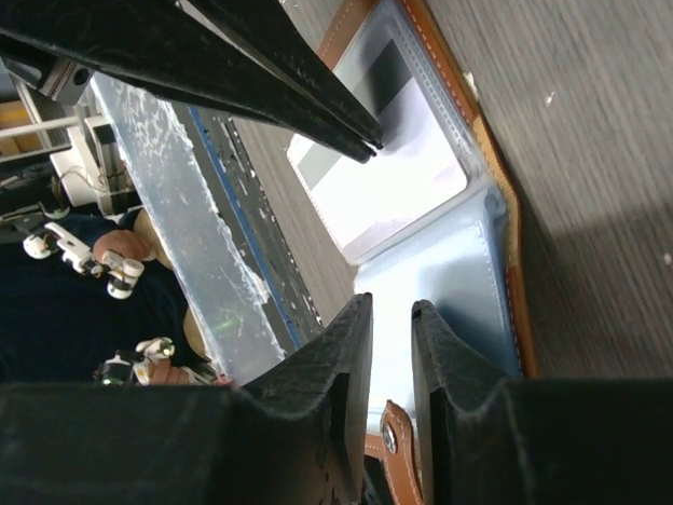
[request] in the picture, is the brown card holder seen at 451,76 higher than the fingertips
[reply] yep
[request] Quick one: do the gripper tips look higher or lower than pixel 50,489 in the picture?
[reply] higher
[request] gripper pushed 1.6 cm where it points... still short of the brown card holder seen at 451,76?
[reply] yep
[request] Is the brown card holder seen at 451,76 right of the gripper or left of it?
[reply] right
